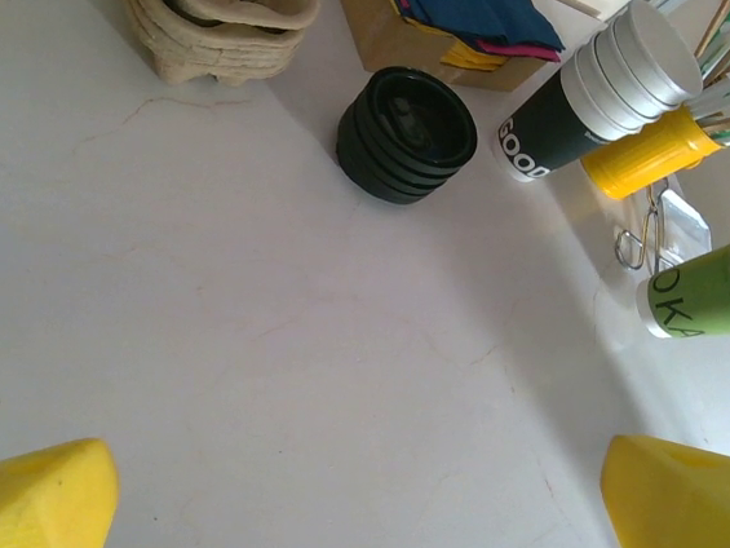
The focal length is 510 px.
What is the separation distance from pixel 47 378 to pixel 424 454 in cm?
22.6

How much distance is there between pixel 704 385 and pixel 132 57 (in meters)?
0.628

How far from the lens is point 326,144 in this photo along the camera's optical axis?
387 mm

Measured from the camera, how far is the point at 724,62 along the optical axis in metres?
0.460

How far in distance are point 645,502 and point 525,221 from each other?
1.401ft

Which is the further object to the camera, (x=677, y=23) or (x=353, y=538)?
(x=677, y=23)

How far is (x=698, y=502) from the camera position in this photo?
0.070 m

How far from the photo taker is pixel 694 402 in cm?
53.5

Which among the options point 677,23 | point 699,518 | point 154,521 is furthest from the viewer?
point 677,23

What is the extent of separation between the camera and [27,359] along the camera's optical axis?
23.6cm

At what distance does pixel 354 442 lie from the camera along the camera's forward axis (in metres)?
0.312

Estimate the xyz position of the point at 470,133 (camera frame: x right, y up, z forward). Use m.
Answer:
(0.077, 0.102, 0.371)

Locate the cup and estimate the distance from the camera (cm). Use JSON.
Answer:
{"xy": [698, 299], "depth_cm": 44.7}

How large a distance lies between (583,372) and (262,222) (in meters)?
0.312

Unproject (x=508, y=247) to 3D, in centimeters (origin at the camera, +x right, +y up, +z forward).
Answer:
(12.8, 2.4, 46.0)

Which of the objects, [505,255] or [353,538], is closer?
[353,538]

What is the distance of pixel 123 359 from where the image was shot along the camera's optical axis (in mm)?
258

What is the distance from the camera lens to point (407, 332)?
364 mm
